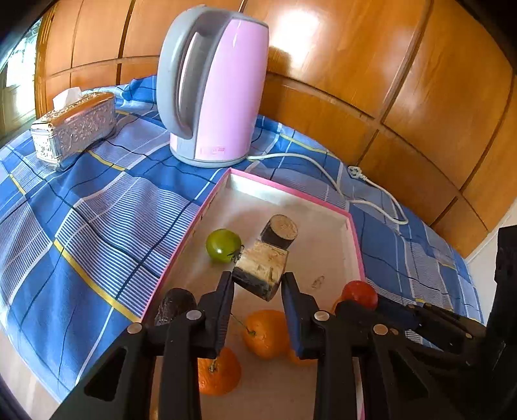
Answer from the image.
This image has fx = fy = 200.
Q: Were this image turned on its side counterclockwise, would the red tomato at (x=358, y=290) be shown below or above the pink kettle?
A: Above
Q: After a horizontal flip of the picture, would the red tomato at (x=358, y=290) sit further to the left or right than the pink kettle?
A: Left
